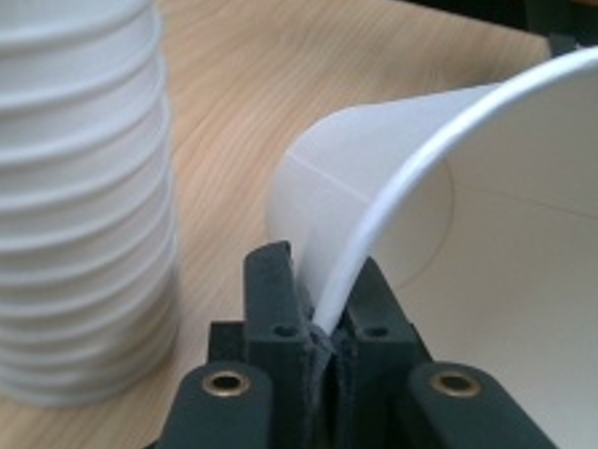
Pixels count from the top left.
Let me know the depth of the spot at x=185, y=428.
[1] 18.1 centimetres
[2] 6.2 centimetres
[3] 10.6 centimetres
[2]
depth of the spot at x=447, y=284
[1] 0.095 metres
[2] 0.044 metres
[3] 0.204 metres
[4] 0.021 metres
[3]
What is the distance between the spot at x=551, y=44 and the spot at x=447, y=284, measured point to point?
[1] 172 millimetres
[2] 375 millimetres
[2]
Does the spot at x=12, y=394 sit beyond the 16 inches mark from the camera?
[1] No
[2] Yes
[1]
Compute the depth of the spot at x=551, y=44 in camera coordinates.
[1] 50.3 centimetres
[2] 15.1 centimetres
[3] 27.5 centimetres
[1]
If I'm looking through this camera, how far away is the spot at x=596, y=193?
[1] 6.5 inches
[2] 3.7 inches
[1]
